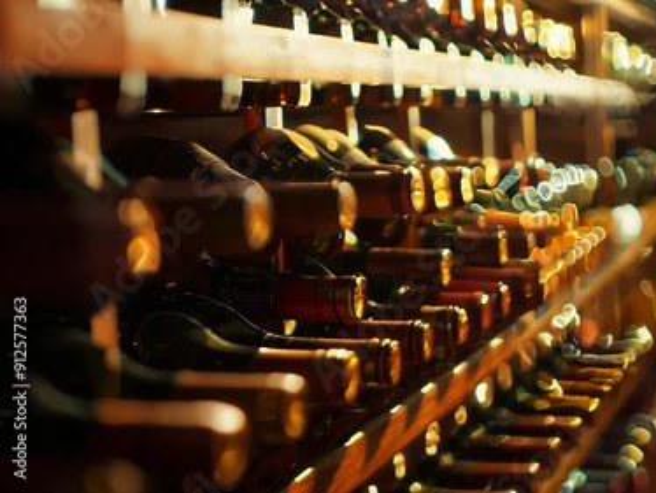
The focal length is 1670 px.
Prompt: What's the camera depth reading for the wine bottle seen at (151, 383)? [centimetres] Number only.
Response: 93.2

